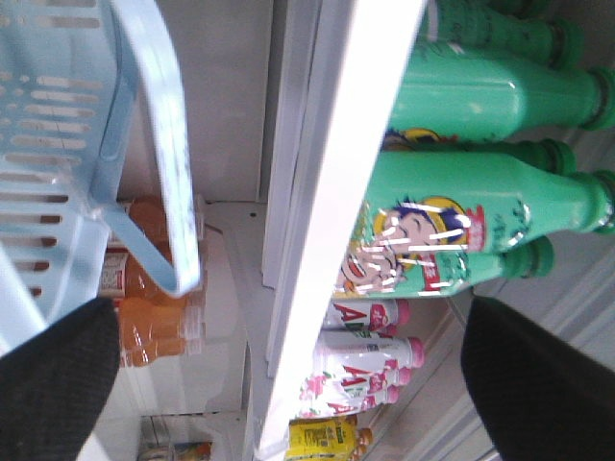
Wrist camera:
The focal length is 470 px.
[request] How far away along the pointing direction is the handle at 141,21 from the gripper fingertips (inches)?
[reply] Roughly 2.4 in ahead of the tips.
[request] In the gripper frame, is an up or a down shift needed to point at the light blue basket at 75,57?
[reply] The gripper should go up.
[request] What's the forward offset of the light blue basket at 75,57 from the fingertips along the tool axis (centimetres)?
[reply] Something like 32.3 cm.
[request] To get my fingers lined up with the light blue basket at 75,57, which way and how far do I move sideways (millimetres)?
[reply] 180 mm left.
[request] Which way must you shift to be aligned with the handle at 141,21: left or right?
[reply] Pretty sure it's left.
